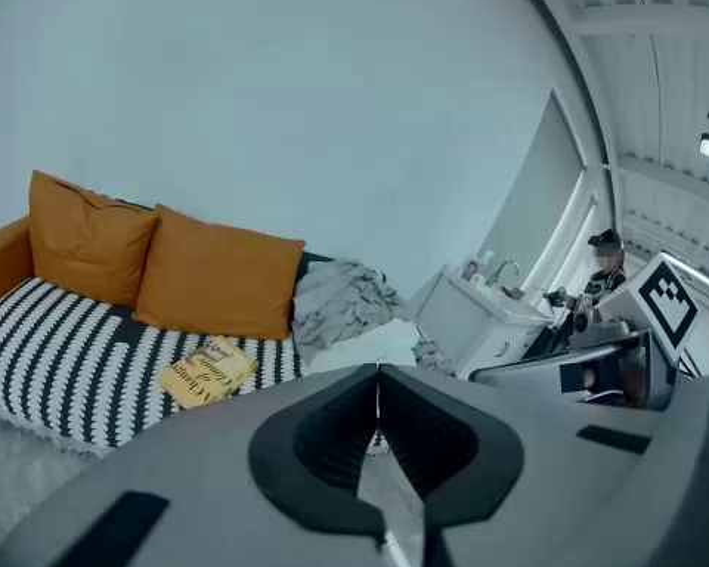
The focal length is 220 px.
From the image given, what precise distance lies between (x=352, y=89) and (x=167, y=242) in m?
0.834

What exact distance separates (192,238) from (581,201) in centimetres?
296.4

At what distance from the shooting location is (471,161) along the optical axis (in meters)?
0.951

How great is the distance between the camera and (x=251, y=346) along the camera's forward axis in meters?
0.740

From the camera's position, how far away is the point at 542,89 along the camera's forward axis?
0.805m

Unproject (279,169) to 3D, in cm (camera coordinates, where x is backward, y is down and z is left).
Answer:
(-75.1, -41.8, 28.4)

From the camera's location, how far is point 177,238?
0.602 m

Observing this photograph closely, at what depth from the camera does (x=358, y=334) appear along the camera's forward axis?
0.791 meters

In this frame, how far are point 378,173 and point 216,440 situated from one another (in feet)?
3.175

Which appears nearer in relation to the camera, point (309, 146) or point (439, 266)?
point (309, 146)

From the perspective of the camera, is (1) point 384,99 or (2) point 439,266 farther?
(2) point 439,266

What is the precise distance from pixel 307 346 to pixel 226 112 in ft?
2.881

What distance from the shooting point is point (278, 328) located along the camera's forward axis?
81.2cm

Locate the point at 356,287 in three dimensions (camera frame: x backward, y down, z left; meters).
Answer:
(-0.947, 0.016, -0.009)

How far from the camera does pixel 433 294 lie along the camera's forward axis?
1296 millimetres

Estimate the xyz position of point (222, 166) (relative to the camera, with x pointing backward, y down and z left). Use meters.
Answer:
(-0.682, -0.406, 0.483)

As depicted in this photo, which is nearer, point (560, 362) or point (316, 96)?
point (560, 362)

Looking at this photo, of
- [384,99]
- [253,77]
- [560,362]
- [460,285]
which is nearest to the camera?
[560,362]

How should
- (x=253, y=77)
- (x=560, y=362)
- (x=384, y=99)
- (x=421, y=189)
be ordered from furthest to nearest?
(x=421, y=189)
(x=384, y=99)
(x=253, y=77)
(x=560, y=362)

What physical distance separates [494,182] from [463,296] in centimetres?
68.5

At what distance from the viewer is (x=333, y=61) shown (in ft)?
1.924

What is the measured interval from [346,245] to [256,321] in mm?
489

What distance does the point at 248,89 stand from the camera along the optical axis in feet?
1.878
